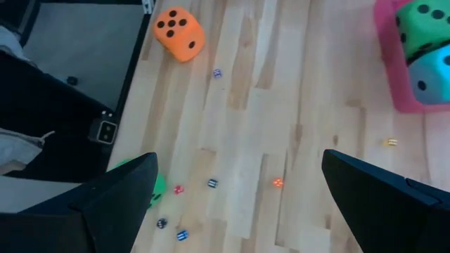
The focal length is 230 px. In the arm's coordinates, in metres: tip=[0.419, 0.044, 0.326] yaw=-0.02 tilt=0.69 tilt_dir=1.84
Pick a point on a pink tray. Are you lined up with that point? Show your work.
Pink tray: pixel (406, 105)
Going straight down, the gripper lands at: (271, 186)
Gap right in the picture ≈ 0.230 m
Gap up in the picture ≈ 0.128 m
Picture right, in the arm's axes = (cos(yaw), sin(yaw)) = (cos(-0.02), sin(-0.02)) = (1.000, -0.020)
Picture up, in the arm's axes = (-sin(yaw), cos(yaw)) = (0.020, 1.000)
Move = gap right · picture right + gap up · picture up = 0.230 · (1.000, -0.020) + 0.128 · (0.020, 1.000) = (0.233, 0.123) m
New position = tip + move = (0.419, 0.044) + (0.233, 0.123) = (0.652, 0.167) m
Distance to move = √(0.233² + 0.123²) = 0.263 m
Lined up (within 0.02 m)? 0.263 ≥ 0.02, so no
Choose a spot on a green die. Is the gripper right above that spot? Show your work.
Green die: pixel (424, 15)
Going straight down, the gripper lands at: (271, 186)
Gap right in the picture ≈ 0.257 m
Gap up in the picture ≈ 0.258 m
Picture right, in the arm's axes = (cos(yaw), sin(yaw)) = (cos(-0.02), sin(-0.02)) = (1.000, -0.020)
Picture up, in the arm's axes = (-sin(yaw), cos(yaw)) = (0.020, 1.000)
Move = gap right · picture right + gap up · picture up = 0.257 · (1.000, -0.020) + 0.258 · (0.020, 1.000) = (0.262, 0.253) m
New position = tip + move = (0.419, 0.044) + (0.262, 0.253) = (0.681, 0.297) m
Distance to move = √(0.262² + 0.253²) = 0.364 m
Lined up (within 0.02 m)? 0.364 ≥ 0.02, so no
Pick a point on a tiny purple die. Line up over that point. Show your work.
Tiny purple die: pixel (218, 72)
Going straight down, the gripper lands at: (271, 186)
Gap right in the picture ≈ -0.095 m
Gap up in the picture ≈ 0.231 m
Picture right, in the arm's axes = (cos(yaw), sin(yaw)) = (cos(-0.02), sin(-0.02)) = (1.000, -0.020)
Picture up, in the arm's axes = (-sin(yaw), cos(yaw)) = (0.020, 1.000)
Move = gap right · picture right + gap up · picture up = -0.095 · (1.000, -0.020) + 0.231 · (0.020, 1.000) = (-0.090, 0.233) m
New position = tip + move = (0.419, 0.044) + (-0.090, 0.233) = (0.329, 0.277) m
Distance to move = √((-0.090)² + 0.233²) = 0.250 m
Lined up before the move (within 0.02 m)? 0.250 ≥ 0.02, so no
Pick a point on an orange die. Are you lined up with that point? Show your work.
Orange die: pixel (178, 32)
Going straight down, the gripper lands at: (271, 186)
Gap right in the picture ≈ -0.154 m
Gap up in the picture ≈ 0.284 m
Picture right, in the arm's axes = (cos(yaw), sin(yaw)) = (cos(-0.02), sin(-0.02)) = (1.000, -0.020)
Picture up, in the arm's axes = (-sin(yaw), cos(yaw)) = (0.020, 1.000)
Move = gap right · picture right + gap up · picture up = -0.154 · (1.000, -0.020) + 0.284 · (0.020, 1.000) = (-0.148, 0.287) m
New position = tip + move = (0.419, 0.044) + (-0.148, 0.287) = (0.271, 0.331) m
Distance to move = √((-0.148)² + 0.287²) = 0.323 m
Lined up (within 0.02 m)? 0.323 ≥ 0.02, so no
